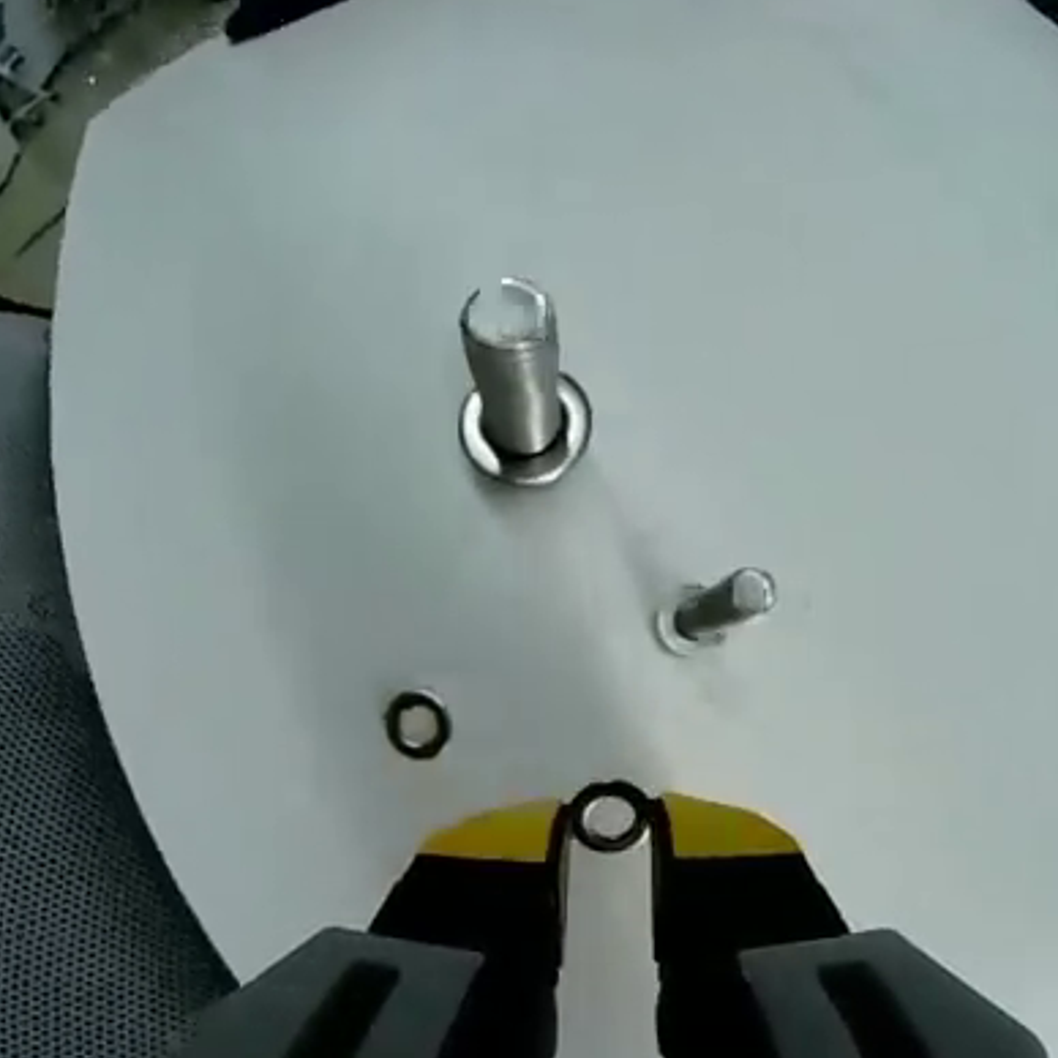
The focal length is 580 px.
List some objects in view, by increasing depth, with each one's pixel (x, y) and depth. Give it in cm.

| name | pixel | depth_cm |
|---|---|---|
| small metal bolt | [702, 617] | 13.2 |
| metal washer | [546, 467] | 14.9 |

